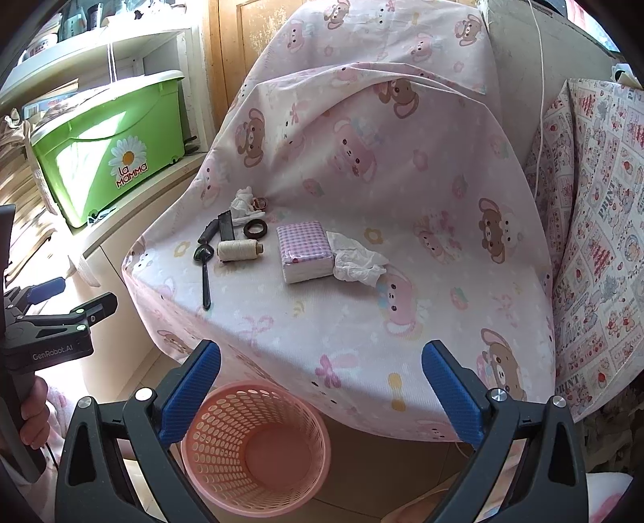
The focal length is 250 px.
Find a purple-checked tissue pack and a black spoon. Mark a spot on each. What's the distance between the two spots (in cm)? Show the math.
Purple-checked tissue pack: pixel (307, 252), depth ≈ 24.8 cm
Black spoon: pixel (205, 278), depth ≈ 26.4 cm
Gap across the image ≈ 12.2 cm
Depth gap = 26.4 - 24.8 = 1.6 cm
Total distance = sqrt(gap across the image^2 + depth gap^2) = sqrt(12.2^2 + 1.6^2) = 12.3 cm
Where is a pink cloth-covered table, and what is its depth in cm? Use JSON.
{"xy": [362, 322], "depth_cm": 22.0}
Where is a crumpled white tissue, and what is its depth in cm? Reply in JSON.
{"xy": [356, 266], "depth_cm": 24.2}
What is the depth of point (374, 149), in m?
0.268
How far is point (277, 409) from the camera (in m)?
0.440
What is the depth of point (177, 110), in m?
0.489
